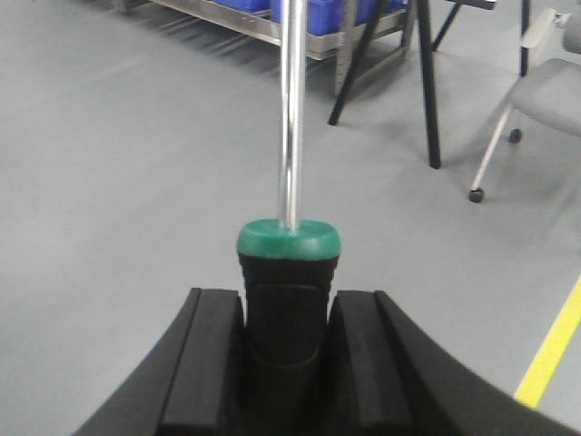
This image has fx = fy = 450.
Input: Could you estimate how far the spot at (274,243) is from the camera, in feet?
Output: 0.3
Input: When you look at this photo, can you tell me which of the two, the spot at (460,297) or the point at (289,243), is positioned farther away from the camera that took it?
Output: spot at (460,297)
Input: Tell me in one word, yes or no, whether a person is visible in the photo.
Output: No
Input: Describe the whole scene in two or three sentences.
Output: A black gripper at the bottom of the view holds an upright object with a shiny metal rod, a green ring and a dark lower part. Behind it is a smooth grey floor with a yellow line along the right side. In the background are black legs, part of a light-coloured chair on casters, and blue containers on a metal rack.
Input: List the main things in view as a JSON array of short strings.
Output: ["shiny metal rod", "green ring", "black gripper", "grey floor", "yellow floor line", "chair with casters", "black legs", "blue bins", "metal rack"]
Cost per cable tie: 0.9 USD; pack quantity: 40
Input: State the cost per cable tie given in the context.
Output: 0.9 USD
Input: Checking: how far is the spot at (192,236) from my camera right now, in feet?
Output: 5.4
